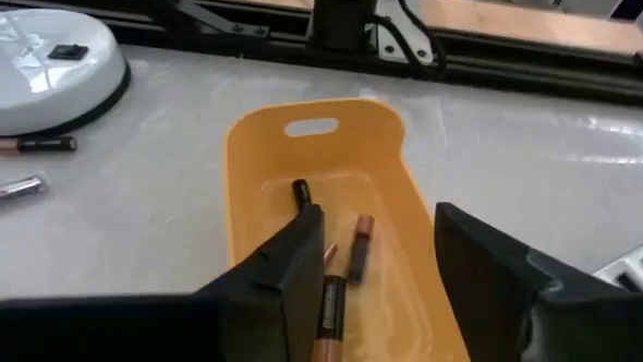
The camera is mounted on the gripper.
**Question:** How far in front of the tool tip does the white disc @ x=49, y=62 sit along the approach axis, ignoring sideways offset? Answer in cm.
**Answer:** Around 16.0 centimetres.

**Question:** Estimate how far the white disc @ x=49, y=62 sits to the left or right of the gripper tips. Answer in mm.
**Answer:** 219 millimetres left.

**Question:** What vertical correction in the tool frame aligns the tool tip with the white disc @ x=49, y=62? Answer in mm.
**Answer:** 36 millimetres up.

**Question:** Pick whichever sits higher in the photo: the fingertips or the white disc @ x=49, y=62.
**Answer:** The white disc @ x=49, y=62.

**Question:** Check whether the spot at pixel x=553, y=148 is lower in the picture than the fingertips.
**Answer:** No.

